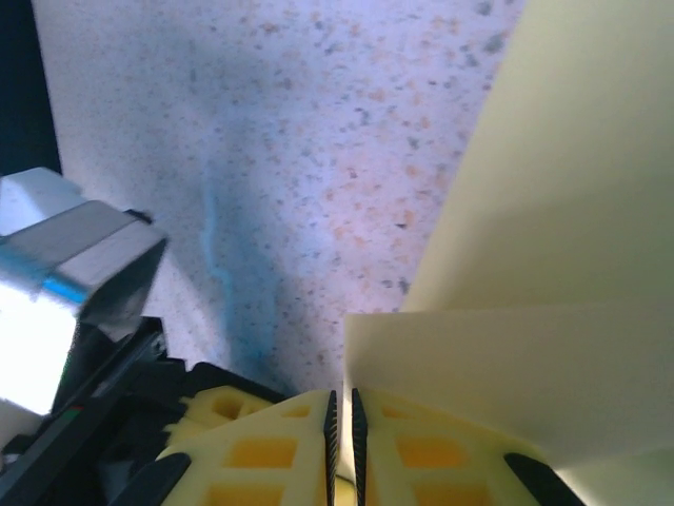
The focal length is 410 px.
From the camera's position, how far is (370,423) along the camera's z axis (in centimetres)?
7.2

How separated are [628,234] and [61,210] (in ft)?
0.43

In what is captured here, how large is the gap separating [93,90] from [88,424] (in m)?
0.28

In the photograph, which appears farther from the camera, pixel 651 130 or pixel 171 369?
pixel 171 369

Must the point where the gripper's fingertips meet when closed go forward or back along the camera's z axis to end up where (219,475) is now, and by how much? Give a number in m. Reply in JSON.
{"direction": "back", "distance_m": 0.035}

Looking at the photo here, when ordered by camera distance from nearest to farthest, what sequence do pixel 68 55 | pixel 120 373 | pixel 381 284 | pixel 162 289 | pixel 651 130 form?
pixel 651 130 → pixel 381 284 → pixel 120 373 → pixel 162 289 → pixel 68 55

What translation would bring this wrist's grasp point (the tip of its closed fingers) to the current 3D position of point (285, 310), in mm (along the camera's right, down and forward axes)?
(-21, -14, 64)

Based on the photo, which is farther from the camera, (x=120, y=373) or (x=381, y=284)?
(x=120, y=373)

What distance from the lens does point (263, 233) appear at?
15.9cm

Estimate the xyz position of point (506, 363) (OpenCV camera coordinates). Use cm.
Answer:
(3.0, 1.9, 7.4)

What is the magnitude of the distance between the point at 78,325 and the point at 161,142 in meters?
0.16

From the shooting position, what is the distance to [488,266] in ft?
0.28

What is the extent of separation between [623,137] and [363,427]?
0.07m

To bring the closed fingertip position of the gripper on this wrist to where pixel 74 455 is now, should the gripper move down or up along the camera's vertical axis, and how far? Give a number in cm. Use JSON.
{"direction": "down", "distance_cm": 2.0}

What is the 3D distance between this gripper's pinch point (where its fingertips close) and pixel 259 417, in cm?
2.4

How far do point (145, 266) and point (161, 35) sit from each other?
5.45 inches

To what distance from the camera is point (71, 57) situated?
345 mm

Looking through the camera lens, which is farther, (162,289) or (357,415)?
(162,289)

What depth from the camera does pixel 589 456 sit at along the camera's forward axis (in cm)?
7.0

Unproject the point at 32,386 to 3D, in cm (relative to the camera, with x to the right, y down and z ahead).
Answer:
(-7.2, 3.0, 9.6)

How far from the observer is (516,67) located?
7.6 cm

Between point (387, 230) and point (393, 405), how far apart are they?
1.83 inches

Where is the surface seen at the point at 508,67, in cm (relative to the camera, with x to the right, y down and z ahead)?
(3.2, -3.6, 7.7)

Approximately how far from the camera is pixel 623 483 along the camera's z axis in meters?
0.07

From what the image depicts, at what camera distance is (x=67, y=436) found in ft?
0.39

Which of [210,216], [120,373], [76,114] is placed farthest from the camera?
[76,114]

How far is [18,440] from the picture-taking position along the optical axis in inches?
4.66
